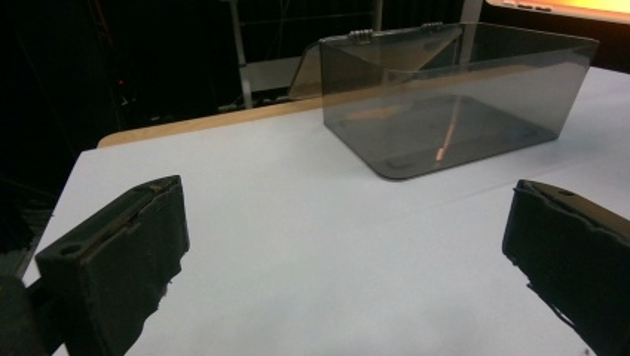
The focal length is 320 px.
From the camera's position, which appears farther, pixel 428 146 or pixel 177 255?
pixel 428 146

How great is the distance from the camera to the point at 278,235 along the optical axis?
0.788 feet

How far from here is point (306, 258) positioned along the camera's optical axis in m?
0.219

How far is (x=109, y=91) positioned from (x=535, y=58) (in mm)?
1393

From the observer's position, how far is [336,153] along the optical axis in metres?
0.344

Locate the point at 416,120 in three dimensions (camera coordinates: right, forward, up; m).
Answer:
(0.083, 0.262, 0.047)

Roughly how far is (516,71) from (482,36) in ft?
0.598

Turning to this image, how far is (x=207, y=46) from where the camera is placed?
1532 mm

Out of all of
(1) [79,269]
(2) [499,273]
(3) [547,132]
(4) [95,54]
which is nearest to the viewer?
(1) [79,269]

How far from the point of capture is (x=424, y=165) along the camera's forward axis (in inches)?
11.48

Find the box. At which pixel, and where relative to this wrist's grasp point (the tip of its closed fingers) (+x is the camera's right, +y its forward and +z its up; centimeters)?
(461, 95), offset (11.0, 15.1, 7.6)

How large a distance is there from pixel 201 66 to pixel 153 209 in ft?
5.431

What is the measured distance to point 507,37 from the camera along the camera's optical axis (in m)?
0.387

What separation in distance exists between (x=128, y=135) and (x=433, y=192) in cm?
41.2

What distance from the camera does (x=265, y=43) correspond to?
168.0 centimetres

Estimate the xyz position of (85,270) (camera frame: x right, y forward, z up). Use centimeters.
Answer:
(-3.9, 5.4, -1.6)

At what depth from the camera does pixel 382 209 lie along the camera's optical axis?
261mm
